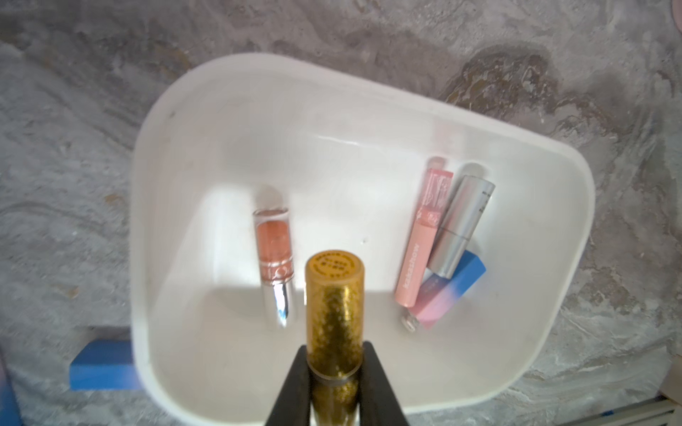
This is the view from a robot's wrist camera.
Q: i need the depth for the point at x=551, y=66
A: The camera is 18.8 centimeters from the point at x=551, y=66.
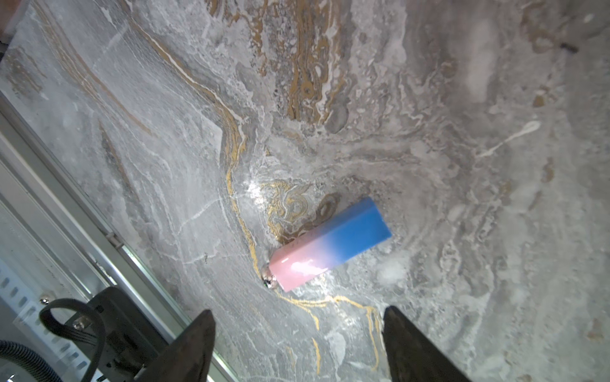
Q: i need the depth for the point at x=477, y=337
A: The camera is 13.4 centimeters from the point at x=477, y=337.
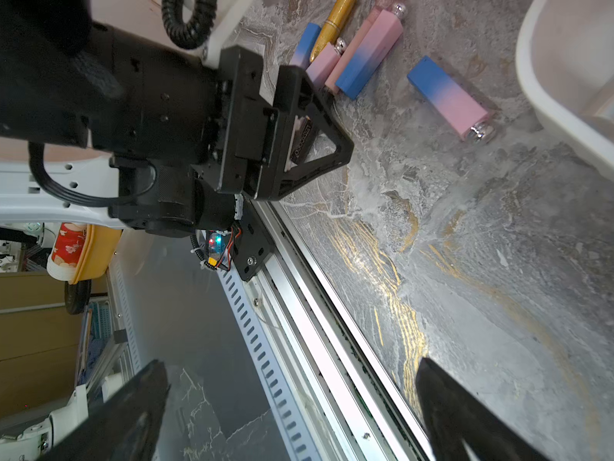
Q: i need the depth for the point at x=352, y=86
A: The camera is 25.2 centimeters from the point at x=352, y=86.
